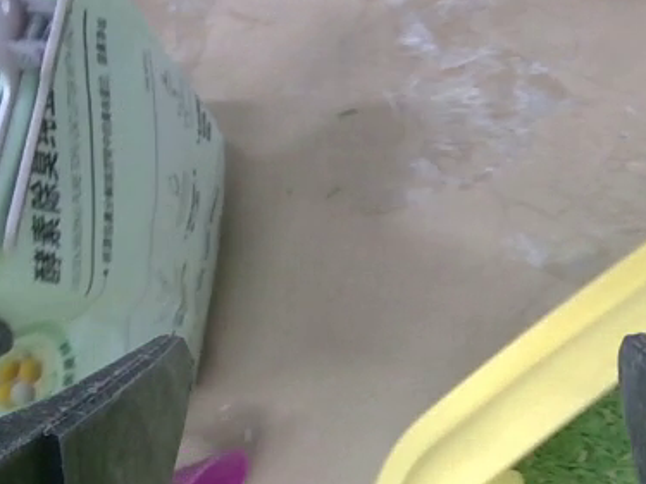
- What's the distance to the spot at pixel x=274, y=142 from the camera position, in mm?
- Around 436 mm
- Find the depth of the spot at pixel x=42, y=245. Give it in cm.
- Around 27.1 cm
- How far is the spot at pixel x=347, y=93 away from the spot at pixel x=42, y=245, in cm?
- Around 20.2 cm
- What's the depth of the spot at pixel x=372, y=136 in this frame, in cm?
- Around 40.7 cm
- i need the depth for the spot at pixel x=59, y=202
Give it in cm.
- Around 27.5 cm
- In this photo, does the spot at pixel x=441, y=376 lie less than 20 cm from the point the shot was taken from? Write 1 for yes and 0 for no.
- 0
